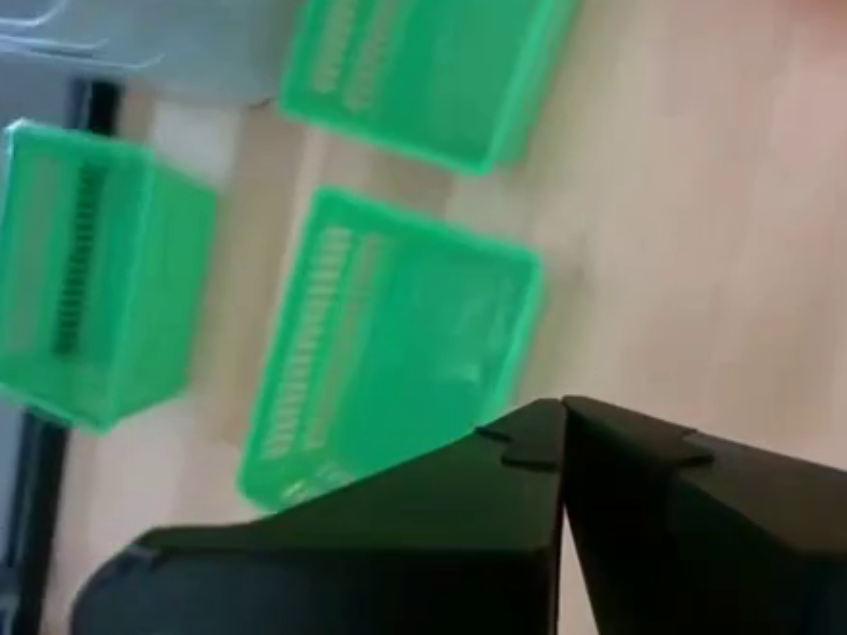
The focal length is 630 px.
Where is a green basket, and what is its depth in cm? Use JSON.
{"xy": [104, 218], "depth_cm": 39.8}
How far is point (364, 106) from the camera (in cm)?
32.2
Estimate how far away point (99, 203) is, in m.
0.40
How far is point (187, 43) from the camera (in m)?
0.29
